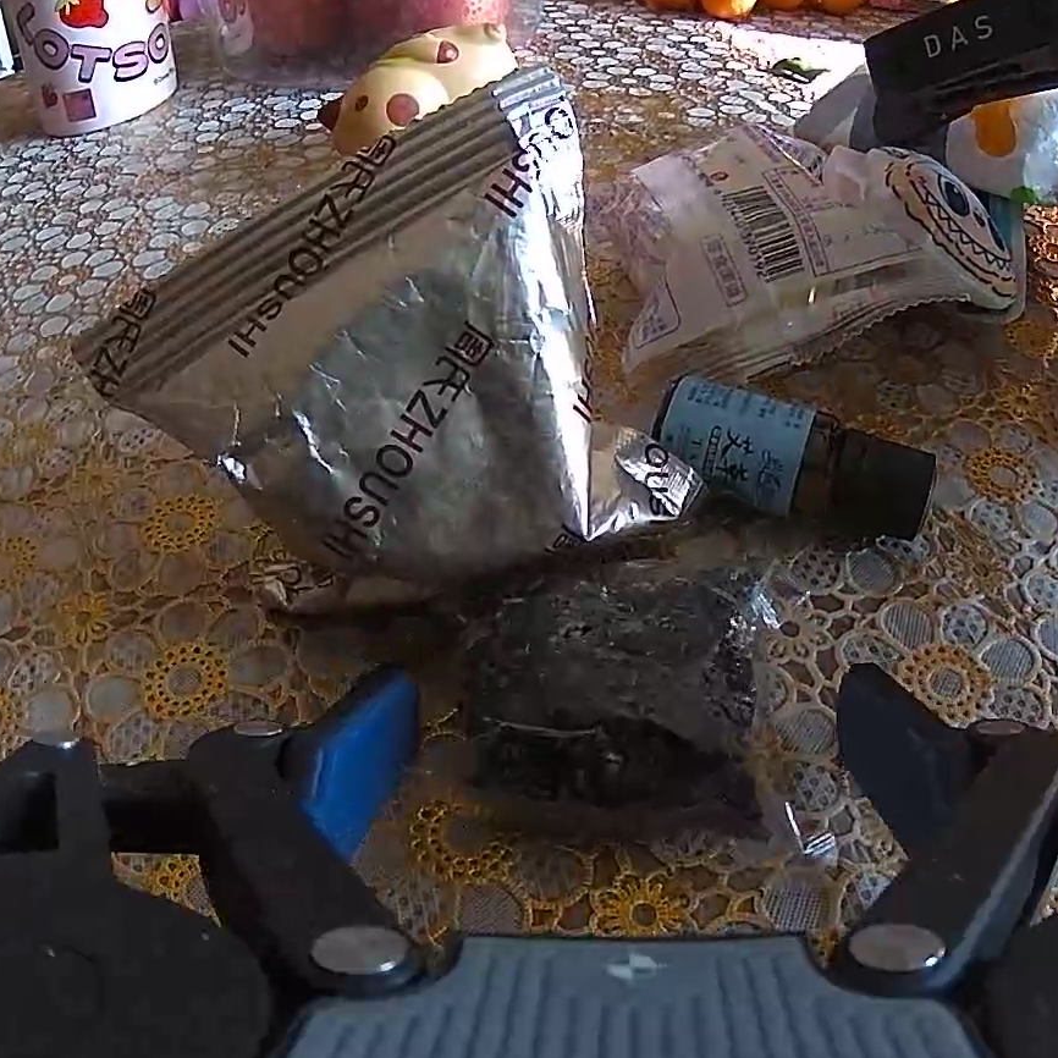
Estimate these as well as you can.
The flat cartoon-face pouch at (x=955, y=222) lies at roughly 8.7 inches from the camera.
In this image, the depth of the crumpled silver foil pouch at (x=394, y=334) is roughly 5.7 inches.
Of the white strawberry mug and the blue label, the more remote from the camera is the white strawberry mug.
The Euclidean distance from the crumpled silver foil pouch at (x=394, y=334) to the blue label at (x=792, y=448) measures 3.4 inches.
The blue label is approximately 1.2 inches in width.
